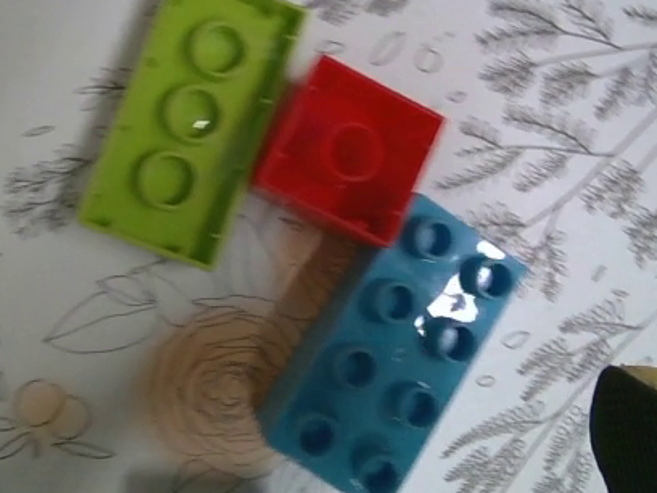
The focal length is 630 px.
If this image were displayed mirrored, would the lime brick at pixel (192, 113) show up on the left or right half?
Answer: Right.
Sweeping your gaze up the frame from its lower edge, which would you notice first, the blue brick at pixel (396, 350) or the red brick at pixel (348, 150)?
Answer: The blue brick.
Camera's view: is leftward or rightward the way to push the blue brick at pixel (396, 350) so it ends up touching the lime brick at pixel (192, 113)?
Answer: Leftward.
